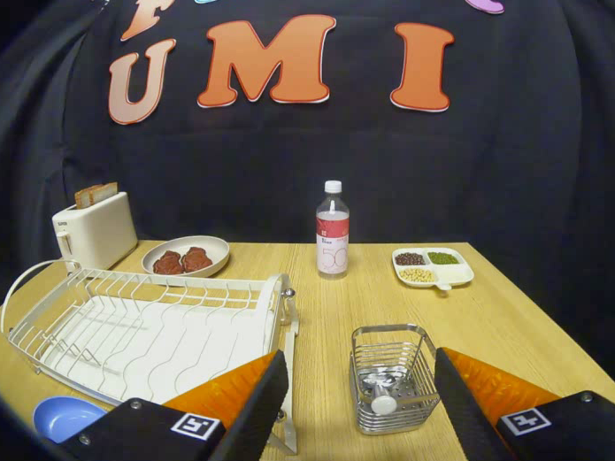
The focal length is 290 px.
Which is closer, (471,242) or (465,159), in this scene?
(465,159)

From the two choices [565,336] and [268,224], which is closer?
[565,336]

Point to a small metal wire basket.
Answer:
(393,378)

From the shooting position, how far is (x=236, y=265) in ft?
1.927

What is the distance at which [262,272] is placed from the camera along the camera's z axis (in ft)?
1.830

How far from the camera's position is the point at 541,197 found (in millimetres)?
595

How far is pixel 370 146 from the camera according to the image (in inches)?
26.24

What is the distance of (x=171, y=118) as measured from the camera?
0.690 m

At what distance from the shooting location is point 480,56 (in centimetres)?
52.2

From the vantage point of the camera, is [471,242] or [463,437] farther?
[471,242]

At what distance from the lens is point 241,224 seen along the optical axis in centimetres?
78.4

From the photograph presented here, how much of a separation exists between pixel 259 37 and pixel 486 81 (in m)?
0.599

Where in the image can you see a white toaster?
(95,231)

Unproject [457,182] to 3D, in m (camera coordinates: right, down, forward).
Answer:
(0.382, -0.147, 0.671)

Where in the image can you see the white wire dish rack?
(147, 333)

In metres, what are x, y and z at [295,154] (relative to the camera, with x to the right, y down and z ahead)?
(-0.033, -0.215, 0.696)

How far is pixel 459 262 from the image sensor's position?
522 mm

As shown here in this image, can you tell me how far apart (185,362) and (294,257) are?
365 mm

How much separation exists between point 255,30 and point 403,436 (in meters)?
0.924

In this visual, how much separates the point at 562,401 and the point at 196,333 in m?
0.394

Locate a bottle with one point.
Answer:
(331,231)

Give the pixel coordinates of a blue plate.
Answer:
(64,418)
